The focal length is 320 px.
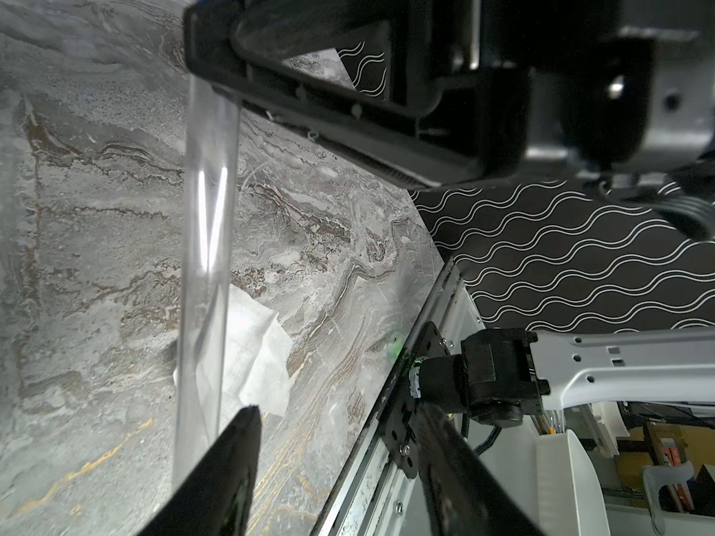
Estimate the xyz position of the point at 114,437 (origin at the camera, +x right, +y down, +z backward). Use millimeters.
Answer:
(-144, 94, -185)

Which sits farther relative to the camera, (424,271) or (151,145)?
(424,271)

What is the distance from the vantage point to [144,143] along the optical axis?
24.1 cm

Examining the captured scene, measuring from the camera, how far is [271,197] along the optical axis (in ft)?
1.09

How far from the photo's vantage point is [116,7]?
251 millimetres

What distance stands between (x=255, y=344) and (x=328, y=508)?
0.485ft

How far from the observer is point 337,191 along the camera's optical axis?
427mm

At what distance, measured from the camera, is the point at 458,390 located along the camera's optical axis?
1.232ft

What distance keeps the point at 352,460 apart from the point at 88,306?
0.26m

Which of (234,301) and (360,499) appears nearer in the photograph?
(234,301)

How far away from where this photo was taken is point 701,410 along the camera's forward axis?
1.036 feet

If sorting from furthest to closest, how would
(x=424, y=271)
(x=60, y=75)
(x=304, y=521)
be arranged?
(x=424, y=271) → (x=304, y=521) → (x=60, y=75)

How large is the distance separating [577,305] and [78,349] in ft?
2.28

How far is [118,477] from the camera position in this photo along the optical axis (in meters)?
0.18

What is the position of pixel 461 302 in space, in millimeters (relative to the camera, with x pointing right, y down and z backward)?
(204, 61, -635)

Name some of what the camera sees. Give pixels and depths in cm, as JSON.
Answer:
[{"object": "white tissue", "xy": [254, 352], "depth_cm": 26.8}]

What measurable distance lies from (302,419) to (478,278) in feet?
1.59

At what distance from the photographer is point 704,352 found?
0.28m
